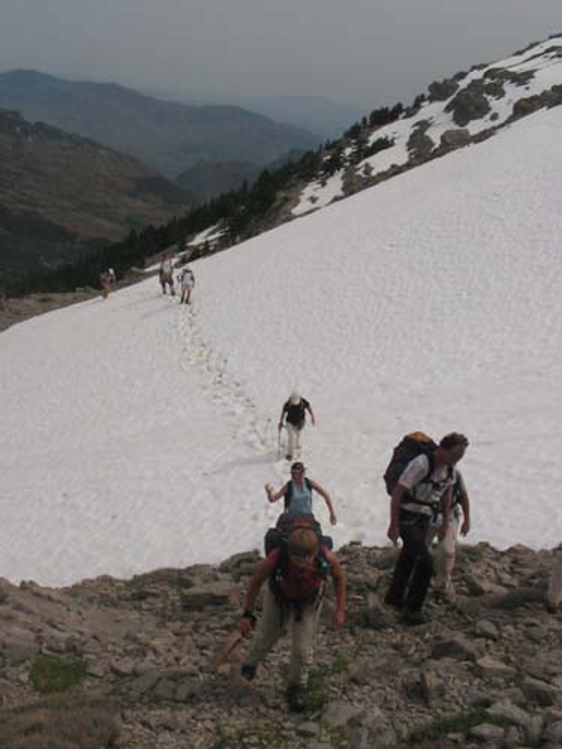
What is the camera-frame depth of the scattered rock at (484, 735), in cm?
651.6
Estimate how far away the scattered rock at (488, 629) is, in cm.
857.0
